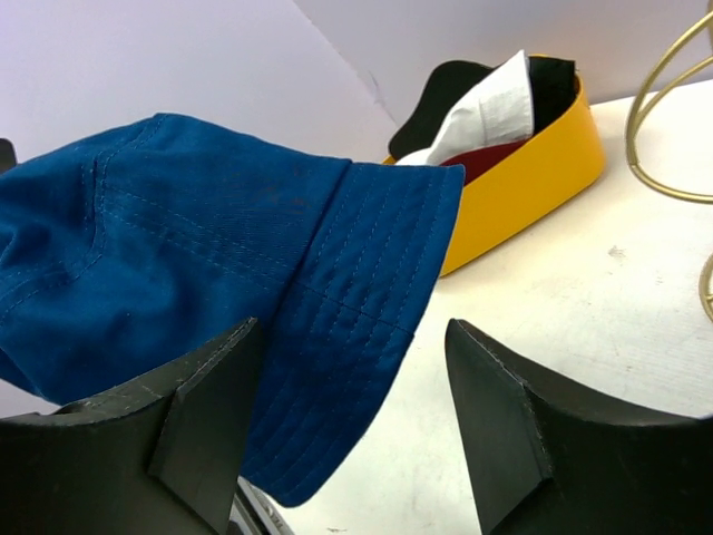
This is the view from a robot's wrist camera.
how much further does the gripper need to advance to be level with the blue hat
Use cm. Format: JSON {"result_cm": 3.6}
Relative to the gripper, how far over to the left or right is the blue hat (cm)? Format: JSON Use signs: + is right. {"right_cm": -6.9}
